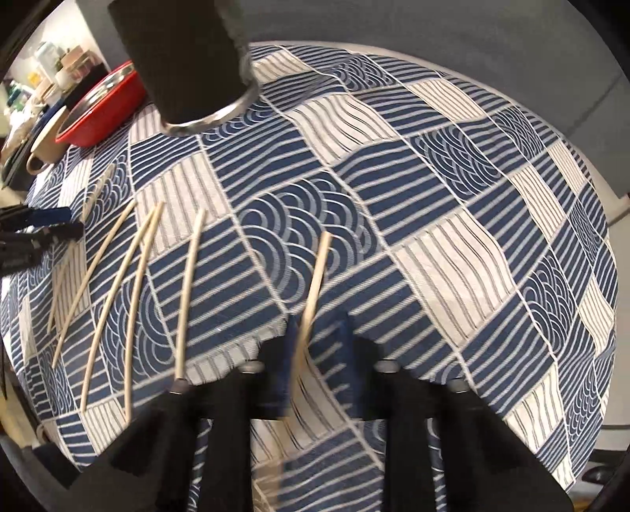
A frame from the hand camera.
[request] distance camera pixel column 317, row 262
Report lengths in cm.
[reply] The camera is 14.2 cm from pixel column 317, row 262.
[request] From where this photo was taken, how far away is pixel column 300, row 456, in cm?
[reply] Its depth is about 10.6 cm.
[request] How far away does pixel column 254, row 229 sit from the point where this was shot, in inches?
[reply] Pixel column 254, row 229 sits about 5.9 in away.
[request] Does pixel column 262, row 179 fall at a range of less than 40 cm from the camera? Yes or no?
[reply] Yes.
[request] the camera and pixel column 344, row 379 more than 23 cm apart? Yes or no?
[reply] No.
